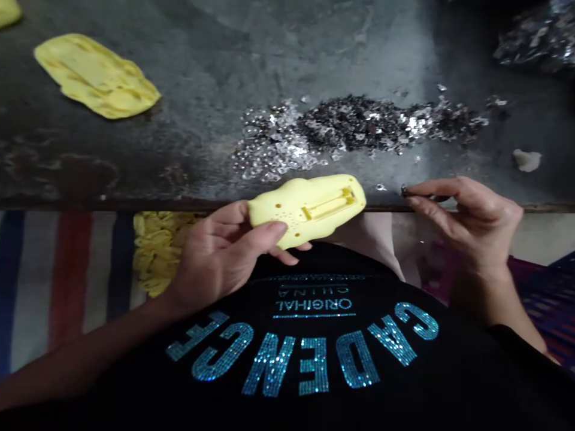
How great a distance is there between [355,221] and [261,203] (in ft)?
0.682

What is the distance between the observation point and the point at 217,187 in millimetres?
250

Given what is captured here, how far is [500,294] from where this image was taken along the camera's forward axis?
0.152m

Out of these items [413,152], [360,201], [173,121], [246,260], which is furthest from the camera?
[173,121]

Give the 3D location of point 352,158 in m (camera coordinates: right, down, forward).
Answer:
(0.083, -0.097, 0.234)

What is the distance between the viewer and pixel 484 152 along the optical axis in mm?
216

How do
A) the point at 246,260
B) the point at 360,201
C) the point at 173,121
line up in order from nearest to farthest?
the point at 246,260 < the point at 360,201 < the point at 173,121

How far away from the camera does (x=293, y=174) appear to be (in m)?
0.240

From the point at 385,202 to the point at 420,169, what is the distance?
7.8cm

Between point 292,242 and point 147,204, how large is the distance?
0.182 metres

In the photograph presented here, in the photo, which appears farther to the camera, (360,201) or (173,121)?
(173,121)

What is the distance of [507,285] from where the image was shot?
15.1 cm

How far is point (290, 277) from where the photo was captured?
21.4 cm

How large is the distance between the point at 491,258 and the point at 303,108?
0.979ft

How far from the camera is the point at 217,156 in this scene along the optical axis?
0.251 metres

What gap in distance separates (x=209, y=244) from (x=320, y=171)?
0.514 ft

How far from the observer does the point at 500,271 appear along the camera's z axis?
0.144m

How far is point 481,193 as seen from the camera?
0.118 meters

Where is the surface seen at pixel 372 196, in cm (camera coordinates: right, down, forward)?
(10.9, -3.2, 23.1)

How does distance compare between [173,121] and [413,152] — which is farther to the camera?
[173,121]

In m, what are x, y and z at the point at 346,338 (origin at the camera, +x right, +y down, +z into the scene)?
(0.043, 0.120, 0.138)

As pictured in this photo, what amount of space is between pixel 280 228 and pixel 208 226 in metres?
0.056
